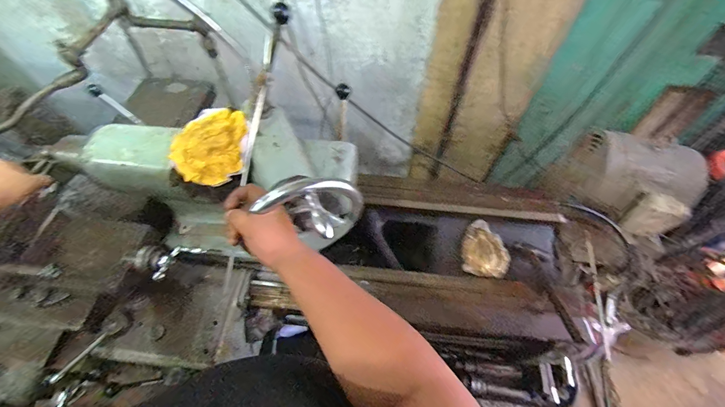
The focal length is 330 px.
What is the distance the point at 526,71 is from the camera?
1.03m

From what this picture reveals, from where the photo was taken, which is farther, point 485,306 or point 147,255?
point 485,306

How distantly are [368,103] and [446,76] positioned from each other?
307 millimetres

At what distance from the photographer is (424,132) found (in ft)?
4.20

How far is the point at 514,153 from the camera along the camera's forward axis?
4.268 feet

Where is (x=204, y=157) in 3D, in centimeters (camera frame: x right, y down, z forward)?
(-26.5, -7.7, 54.9)

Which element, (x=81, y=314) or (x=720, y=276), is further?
(x=720, y=276)

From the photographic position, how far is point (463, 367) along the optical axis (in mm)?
936

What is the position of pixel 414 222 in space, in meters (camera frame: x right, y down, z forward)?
(0.144, 0.052, 0.908)

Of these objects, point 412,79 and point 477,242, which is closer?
point 477,242

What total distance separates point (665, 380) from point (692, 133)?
3.120 feet

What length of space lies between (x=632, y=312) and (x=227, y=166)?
1.56 meters

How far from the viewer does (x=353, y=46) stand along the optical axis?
1080 millimetres

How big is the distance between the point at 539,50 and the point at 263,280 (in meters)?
1.00

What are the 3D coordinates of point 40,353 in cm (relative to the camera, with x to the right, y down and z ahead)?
(-58.0, 27.0, 59.1)

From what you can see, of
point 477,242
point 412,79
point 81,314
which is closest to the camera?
point 81,314

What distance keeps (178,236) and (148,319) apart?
170 millimetres

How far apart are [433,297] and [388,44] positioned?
2.681 feet

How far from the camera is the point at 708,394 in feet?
4.06

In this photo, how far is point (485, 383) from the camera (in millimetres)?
880

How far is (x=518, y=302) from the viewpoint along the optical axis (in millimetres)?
720

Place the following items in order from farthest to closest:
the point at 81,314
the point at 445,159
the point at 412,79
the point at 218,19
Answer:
the point at 445,159, the point at 412,79, the point at 218,19, the point at 81,314

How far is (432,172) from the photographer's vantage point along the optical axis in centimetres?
146.7
